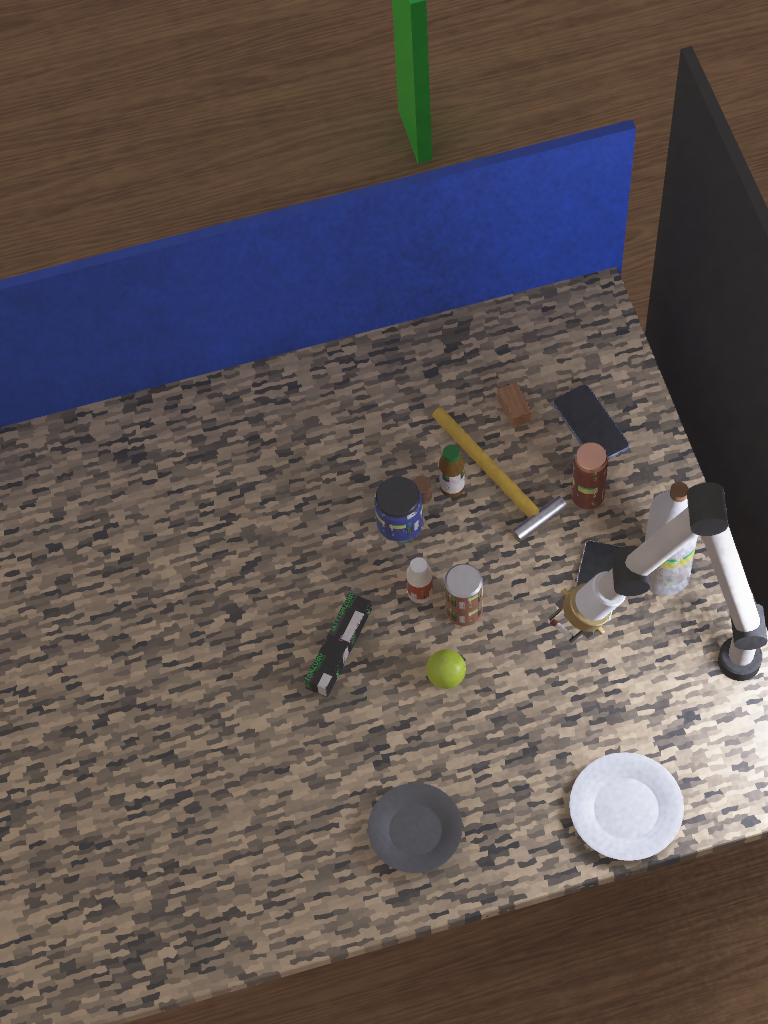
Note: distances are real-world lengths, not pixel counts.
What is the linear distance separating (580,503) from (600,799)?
0.559 meters

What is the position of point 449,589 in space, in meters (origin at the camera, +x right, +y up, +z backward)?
(0.113, -0.133, -3.470)

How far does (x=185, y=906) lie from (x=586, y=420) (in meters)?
1.157

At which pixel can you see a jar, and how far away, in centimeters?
(398, 509), 356.5 centimeters

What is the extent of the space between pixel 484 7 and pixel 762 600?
226.4 cm

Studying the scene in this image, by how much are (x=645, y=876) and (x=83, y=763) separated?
1.388 metres

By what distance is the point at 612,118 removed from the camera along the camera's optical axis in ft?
17.240

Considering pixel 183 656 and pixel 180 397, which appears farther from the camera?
pixel 180 397

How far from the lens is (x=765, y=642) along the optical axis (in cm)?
336.7

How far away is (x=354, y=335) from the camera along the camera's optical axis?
3870 millimetres

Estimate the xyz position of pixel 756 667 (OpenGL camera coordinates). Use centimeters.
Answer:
(64.1, -26.8, -347.0)

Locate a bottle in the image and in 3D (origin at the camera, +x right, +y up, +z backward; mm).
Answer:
(419,581), at (62, -121, -3524)

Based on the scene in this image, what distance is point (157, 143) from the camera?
17.332 feet

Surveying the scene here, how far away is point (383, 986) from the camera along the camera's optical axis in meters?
4.201

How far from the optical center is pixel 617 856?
3.339m

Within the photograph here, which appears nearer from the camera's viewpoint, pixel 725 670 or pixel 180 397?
pixel 725 670

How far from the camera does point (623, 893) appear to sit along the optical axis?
168.20 inches

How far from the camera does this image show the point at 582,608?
3249 mm
